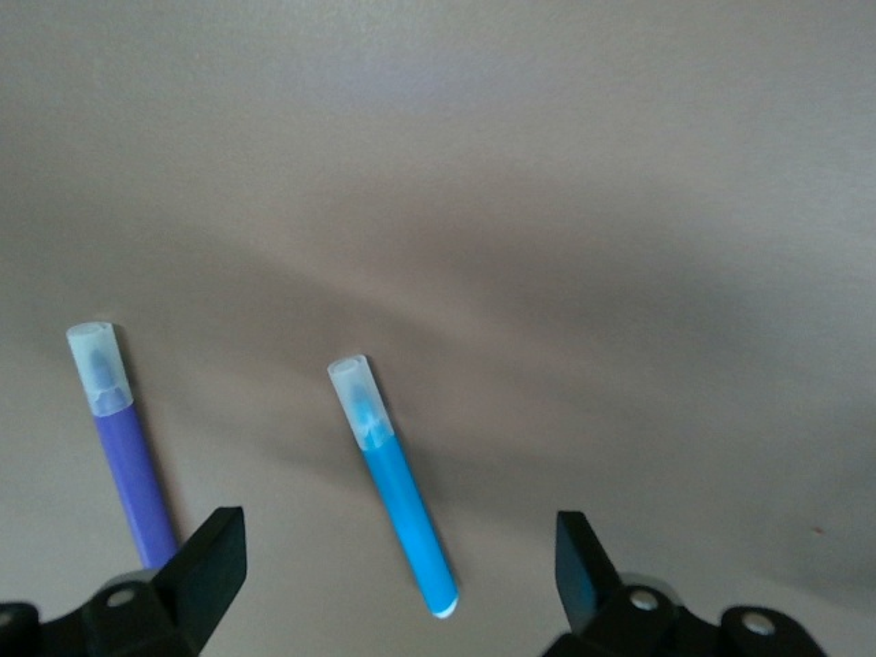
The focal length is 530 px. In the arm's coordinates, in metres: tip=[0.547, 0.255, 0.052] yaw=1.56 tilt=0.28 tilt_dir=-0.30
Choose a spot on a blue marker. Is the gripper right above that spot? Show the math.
Blue marker: pixel (351, 372)
Where the gripper would land: (424, 426)
Error right in the image ≈ -0.026 m
Error up in the image ≈ 0.027 m
Image right, in the arm's axes = (cos(yaw), sin(yaw)) = (cos(1.56), sin(1.56)) = (0.011, 1.000)
Image up, in the arm's axes = (-sin(yaw), cos(yaw)) = (-1.000, 0.011)
Move = error right × image right + error up × image up = -0.026 × (0.011, 1.000) + 0.027 × (-1.000, 0.011) = (-0.027, -0.026) m
New position = tip + move = (0.547, 0.255) + (-0.027, -0.026) = (0.520, 0.229) m
Length of the move = √((-0.027)² + (-0.026)²) = 0.037 m
Lined up (within 0.02 m)? 0.037 ≥ 0.02, so no
